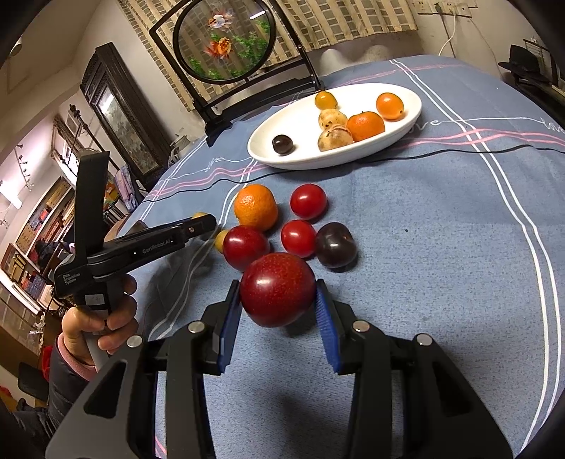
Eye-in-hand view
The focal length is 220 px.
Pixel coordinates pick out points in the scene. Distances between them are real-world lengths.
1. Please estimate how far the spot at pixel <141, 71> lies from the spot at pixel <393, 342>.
192.0 centimeters.
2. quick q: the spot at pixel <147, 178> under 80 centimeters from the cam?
No.
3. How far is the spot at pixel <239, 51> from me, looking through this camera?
41.2 centimeters.
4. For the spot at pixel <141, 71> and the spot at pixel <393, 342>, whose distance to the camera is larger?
The spot at pixel <141, 71>.
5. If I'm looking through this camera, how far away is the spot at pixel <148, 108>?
125.7 centimeters.
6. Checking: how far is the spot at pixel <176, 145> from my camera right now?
101.4 centimeters.
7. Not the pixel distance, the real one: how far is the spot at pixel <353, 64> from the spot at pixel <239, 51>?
74.6 centimeters.
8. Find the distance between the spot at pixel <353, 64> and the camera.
82.7 centimeters.
